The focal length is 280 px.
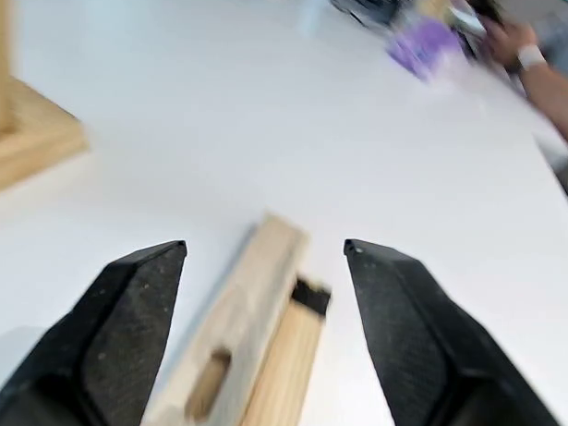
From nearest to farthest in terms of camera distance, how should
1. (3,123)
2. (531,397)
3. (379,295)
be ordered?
1. (531,397)
2. (379,295)
3. (3,123)

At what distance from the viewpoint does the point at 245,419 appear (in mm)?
115

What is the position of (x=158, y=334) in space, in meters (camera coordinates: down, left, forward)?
(0.035, 0.036, 0.077)

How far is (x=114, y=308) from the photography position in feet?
0.190

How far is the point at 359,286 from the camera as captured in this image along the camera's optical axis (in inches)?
3.57

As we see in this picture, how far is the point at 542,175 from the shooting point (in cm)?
39.1

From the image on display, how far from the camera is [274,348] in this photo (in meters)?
0.140

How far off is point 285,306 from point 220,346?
4.3 centimetres

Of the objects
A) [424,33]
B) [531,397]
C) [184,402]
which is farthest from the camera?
[424,33]

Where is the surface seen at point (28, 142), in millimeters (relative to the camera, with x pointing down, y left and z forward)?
(-41, 150, 162)

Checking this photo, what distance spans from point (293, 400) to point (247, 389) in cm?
2.3

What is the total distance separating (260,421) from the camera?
117 millimetres

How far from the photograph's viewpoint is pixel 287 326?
0.150 m

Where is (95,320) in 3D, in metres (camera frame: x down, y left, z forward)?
(0.022, 0.038, 0.055)

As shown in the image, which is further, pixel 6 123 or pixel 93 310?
pixel 6 123

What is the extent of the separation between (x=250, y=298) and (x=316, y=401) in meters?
0.061

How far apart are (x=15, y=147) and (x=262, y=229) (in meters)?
0.150

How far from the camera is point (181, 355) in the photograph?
0.134 metres

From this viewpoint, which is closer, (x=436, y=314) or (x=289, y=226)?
(x=436, y=314)

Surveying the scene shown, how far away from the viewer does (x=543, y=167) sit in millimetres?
409

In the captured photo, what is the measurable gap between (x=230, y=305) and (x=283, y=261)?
4.3 cm

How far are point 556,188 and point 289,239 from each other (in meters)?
0.409

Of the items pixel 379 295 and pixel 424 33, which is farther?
pixel 424 33
